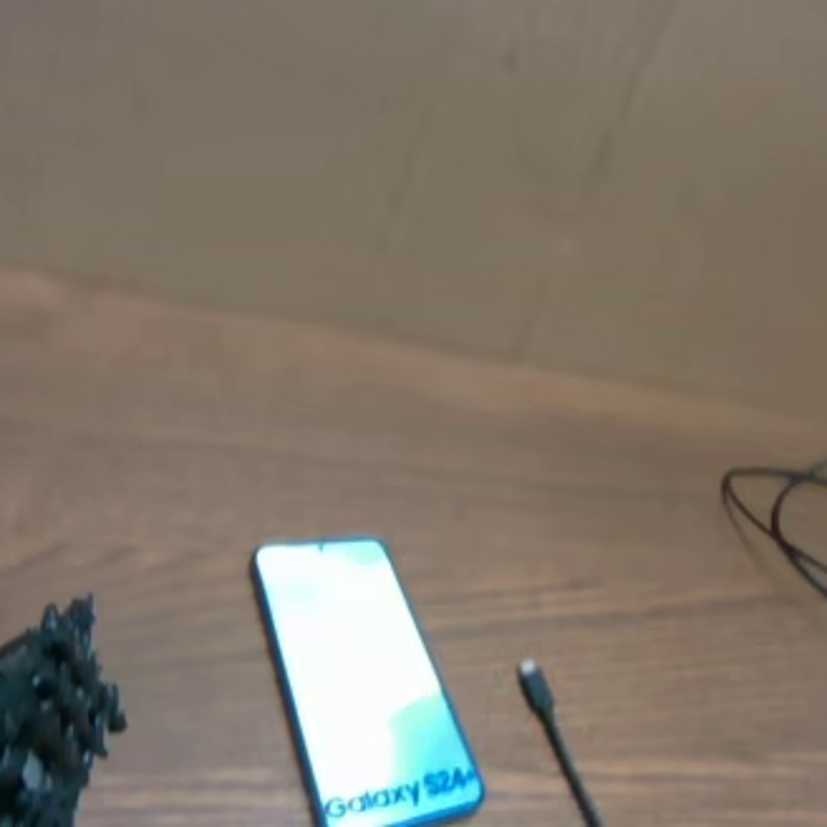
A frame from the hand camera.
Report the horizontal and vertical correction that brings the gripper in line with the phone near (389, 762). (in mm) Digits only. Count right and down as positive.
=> -43, 237
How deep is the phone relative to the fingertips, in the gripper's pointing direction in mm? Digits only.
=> 175
